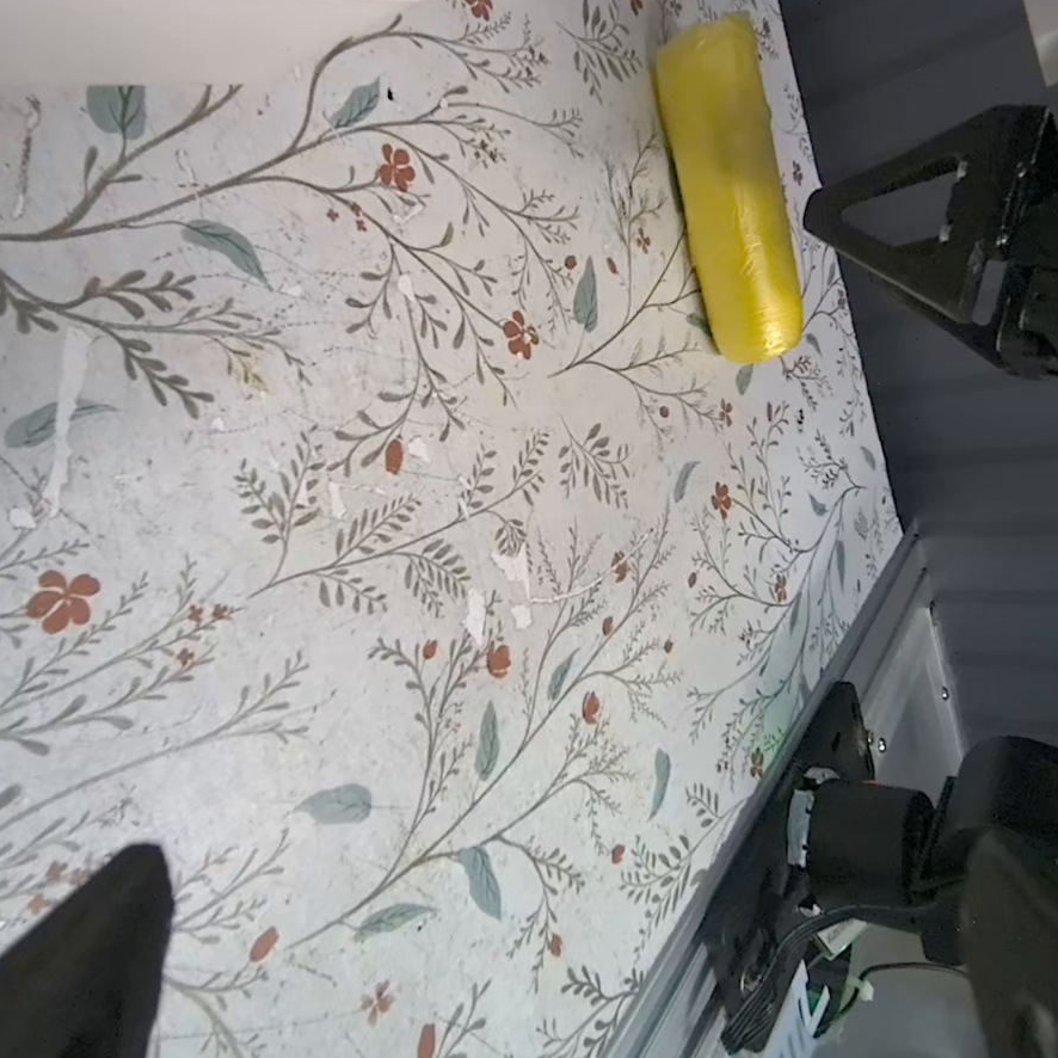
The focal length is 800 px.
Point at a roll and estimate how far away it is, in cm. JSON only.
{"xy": [709, 65], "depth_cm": 38.7}
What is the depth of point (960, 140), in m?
0.274
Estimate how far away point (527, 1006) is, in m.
0.277
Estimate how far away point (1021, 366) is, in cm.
31.1
